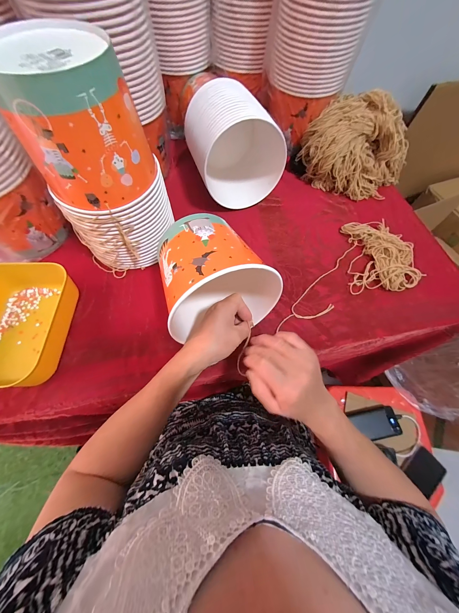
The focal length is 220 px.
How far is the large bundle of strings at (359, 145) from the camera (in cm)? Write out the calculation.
Edge pixels: (297, 153), (407, 153)
True size ≈ 24.6 cm
Size in pixels = 407 - 297 = 110 px
Distance = focal length × true size / size in pixels = 220 × 24.6 / 110 = 49.2 cm
